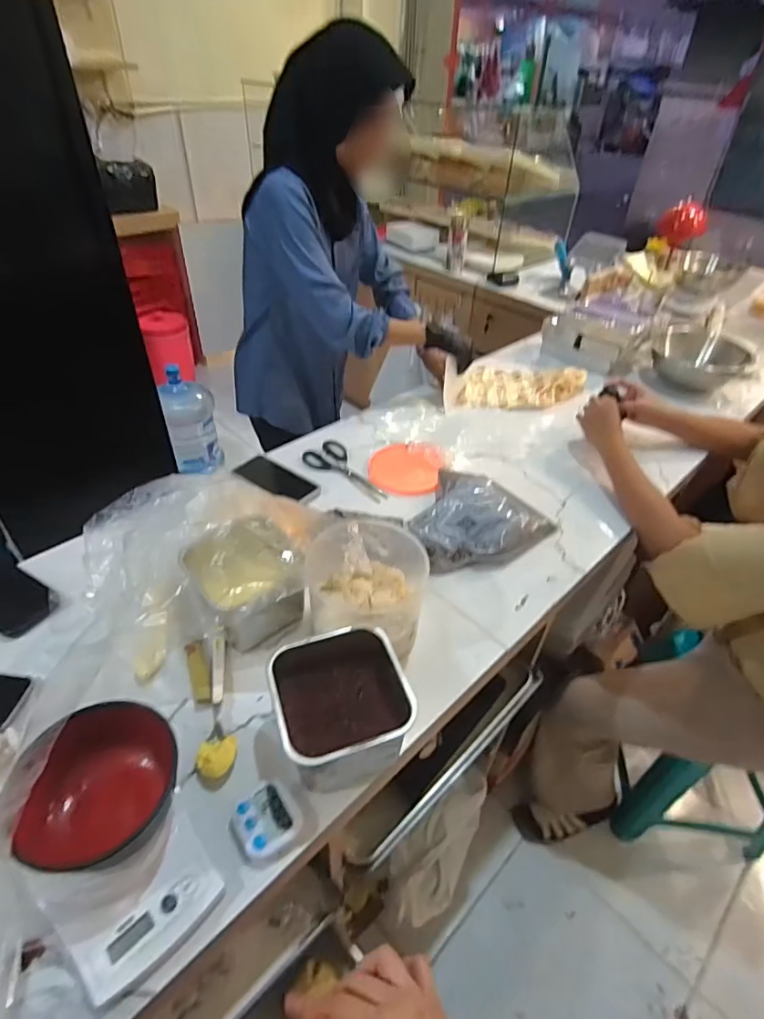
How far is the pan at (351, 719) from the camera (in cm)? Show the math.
Edges: (322, 634), (364, 782)
True span parallel to the image plane ≈ 17.3 cm
Apparent span = √((364 − 322)² + (782 − 634)²) = 154 px
Focal length ≈ 510 px
Distance = focal length × true span / apparent span = 510 × 17.3 / 154 = 57.3 cm
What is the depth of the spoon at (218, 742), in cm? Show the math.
Edges: (223, 632), (204, 785)
True span parallel to the image plane ≈ 18.5 cm
Apparent span = √((223 − 204)² + (785 − 632)²) = 154 px
Distance = focal length × true span / apparent span = 510 × 18.5 / 154 = 61.3 cm
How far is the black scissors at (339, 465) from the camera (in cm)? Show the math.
Edges: (302, 454), (386, 496)
True span parallel to the image plane ≈ 18.2 cm
Apparent span = √((386 − 302)² + (496 − 454)²) = 94 px
Distance = focal length × true span / apparent span = 510 × 18.2 / 94 = 98.7 cm
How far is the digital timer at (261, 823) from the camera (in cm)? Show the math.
Edges: (235, 842), (297, 805)
True span parallel to the image plane ≈ 7.3 cm
Apparent span = √((297 − 235)² + (842 − 805)²) = 72 px
Distance = focal length × true span / apparent span = 510 × 7.3 / 72 = 51.7 cm
